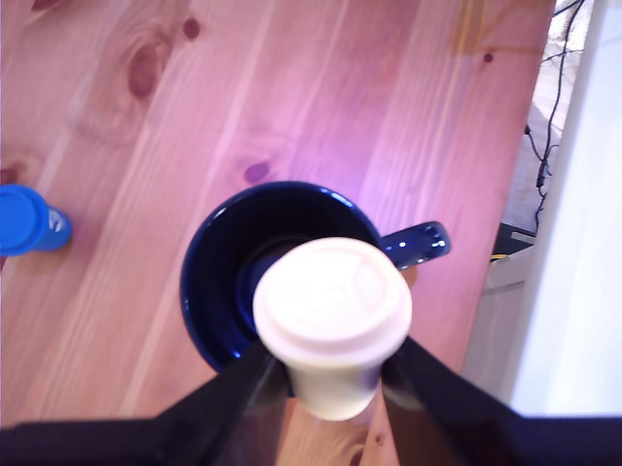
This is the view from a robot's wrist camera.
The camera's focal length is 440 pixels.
(1) How wide is the capsule at (x=331, y=309) where the fingers would close on it (millimetres)? A rough figure will do. Digits only.
Solution: 33
(2) how far apart the blue cap at (x=26, y=220) and the capsule at (x=331, y=309)
(in millimetres) A rough figure will do. Digits only.
Solution: 195
(3) Is the capsule at (x=331, y=309) farther from the camera than the blue cap at (x=26, y=220), or is it the other way around?
Solution: blue cap
